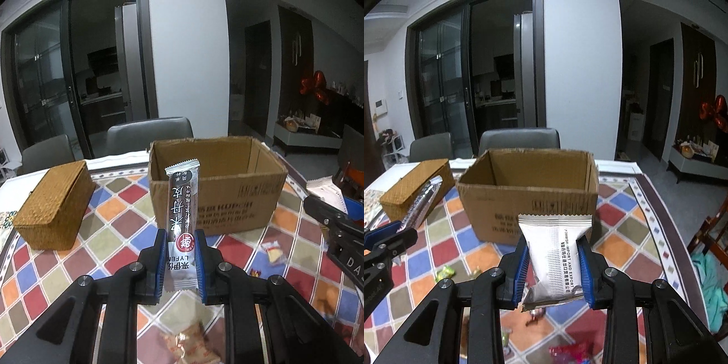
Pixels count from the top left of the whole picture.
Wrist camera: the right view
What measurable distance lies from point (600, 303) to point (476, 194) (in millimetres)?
251

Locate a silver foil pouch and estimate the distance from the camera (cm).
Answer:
[554,252], 9.5 cm

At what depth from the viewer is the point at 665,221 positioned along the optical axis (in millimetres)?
360

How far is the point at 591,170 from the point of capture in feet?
1.045

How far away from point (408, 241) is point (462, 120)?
177.6cm

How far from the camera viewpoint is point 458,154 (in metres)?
1.802

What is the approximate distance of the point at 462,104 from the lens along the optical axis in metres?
1.468

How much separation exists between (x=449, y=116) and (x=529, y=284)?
1861 mm

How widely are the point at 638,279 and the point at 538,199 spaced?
237 mm

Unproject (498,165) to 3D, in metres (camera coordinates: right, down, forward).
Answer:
(-0.112, -0.040, 0.399)

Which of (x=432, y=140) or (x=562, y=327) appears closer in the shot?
(x=562, y=327)

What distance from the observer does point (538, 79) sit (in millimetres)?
1185

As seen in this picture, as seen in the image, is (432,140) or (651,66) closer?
(432,140)

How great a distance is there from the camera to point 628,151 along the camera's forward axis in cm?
269.9

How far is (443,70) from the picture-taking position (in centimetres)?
127.0

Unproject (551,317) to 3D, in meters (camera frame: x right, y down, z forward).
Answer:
(0.007, 0.208, 0.207)

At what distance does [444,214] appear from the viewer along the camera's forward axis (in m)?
0.426

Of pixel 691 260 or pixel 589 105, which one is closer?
pixel 691 260
